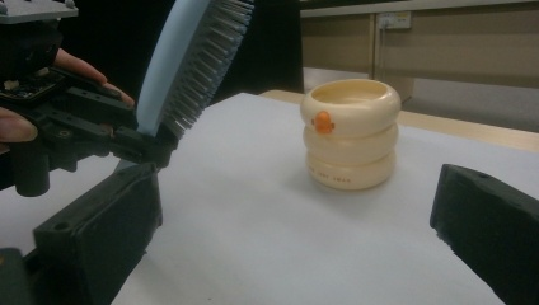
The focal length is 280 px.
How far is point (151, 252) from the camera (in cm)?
27.3
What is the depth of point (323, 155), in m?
0.296
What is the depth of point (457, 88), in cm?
159.2
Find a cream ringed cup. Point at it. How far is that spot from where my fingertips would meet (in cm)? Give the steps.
Where the fingertips would meet: pixel (290, 168), depth ≈ 11.2 cm
Cream ringed cup: pixel (351, 134), depth ≈ 26.8 cm
Ahead = object depth - fingertip depth = 26.8 - 11.2 = 15.6 cm
Right of the fingertips ≈ 7.1 cm
Down from the fingertips ≈ -2.4 cm
Straight-line distance = √(ahead² + right² + down²) = √(15.6² + 7.1² + (-2.4)²) = 17.3 cm
